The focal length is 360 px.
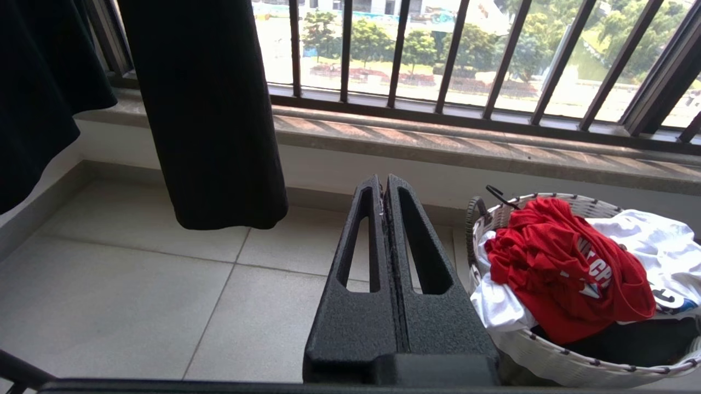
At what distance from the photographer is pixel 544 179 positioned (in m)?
0.98

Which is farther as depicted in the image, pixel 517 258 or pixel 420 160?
pixel 420 160

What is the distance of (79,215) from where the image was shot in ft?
3.67

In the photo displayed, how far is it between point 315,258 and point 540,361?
24.77 inches

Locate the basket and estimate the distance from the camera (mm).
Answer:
[547, 355], 543 mm

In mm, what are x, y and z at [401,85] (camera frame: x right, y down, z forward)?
(135, -326, 1016)

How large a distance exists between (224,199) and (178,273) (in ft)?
2.15

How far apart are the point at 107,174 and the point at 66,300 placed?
501 mm

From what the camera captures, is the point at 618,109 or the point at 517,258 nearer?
the point at 517,258

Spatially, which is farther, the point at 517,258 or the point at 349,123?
the point at 349,123

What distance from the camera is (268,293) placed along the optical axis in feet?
3.10

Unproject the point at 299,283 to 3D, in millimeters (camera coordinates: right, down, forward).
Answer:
(-147, 228, 976)

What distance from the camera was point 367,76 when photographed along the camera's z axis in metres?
1.01

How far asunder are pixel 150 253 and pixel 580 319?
1047mm

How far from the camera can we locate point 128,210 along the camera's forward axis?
1135 mm

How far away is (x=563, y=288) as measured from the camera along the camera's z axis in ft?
1.77

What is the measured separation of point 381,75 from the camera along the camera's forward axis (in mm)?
1002

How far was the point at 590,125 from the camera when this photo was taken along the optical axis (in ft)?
3.12
